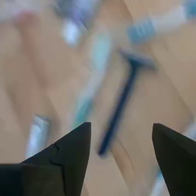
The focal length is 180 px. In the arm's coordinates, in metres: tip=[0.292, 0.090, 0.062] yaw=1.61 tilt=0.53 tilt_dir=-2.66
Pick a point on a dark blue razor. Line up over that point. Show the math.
Dark blue razor: at (123, 98)
Where the gripper would land: (136, 125)
Error right in the image ≈ -0.012 m
Error up in the image ≈ 0.027 m
Image right, in the arm's axes = (cos(yaw), sin(yaw)) = (cos(1.61), sin(1.61)) = (-0.039, 0.999)
Image up, in the arm's axes = (-sin(yaw), cos(yaw)) = (-0.999, -0.039)
Move = error right × image right + error up × image up = -0.012 × (-0.039, 0.999) + 0.027 × (-0.999, -0.039) = (-0.027, -0.013) m
Target = tip + move = (0.292, 0.090) + (-0.027, -0.013) = (0.265, 0.077) m
Distance to move = √((-0.027)² + (-0.013)²) = 0.030 m
Lined up to begin with (within 0.02 m)? 0.030 ≥ 0.02, so no
